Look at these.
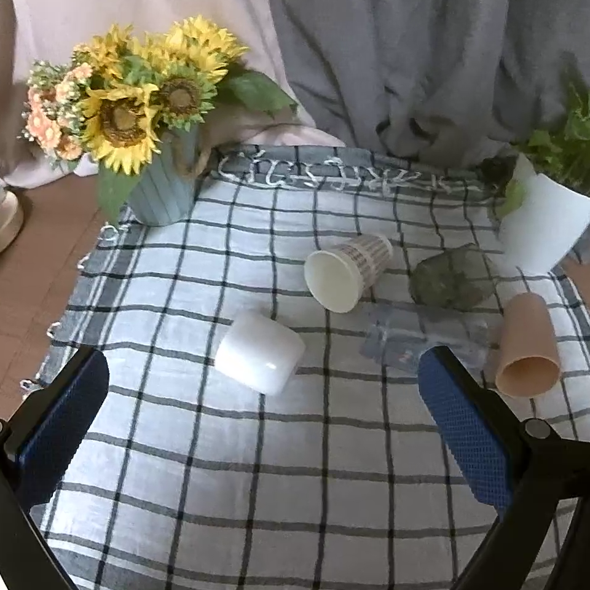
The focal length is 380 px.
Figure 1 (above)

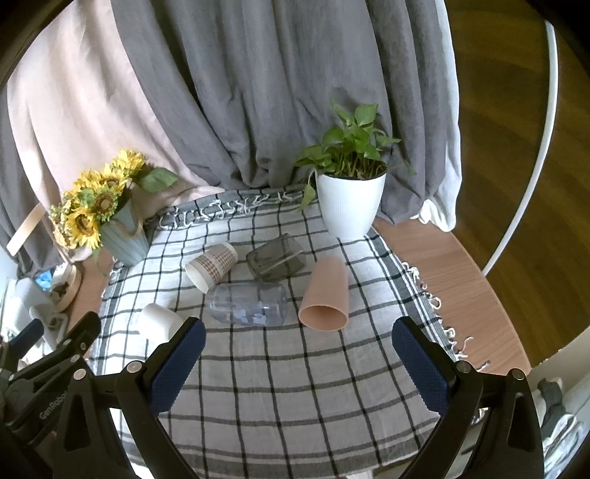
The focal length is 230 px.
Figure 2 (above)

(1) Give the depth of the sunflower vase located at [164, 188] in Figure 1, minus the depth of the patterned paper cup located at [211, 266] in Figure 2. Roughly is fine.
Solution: 9 centimetres
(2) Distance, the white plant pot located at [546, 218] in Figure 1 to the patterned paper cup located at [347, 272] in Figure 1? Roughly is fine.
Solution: 29 centimetres
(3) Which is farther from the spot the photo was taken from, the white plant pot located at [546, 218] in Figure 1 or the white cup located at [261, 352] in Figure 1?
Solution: the white plant pot
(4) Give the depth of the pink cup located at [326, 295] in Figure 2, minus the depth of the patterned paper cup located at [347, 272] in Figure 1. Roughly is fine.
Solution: -6 centimetres
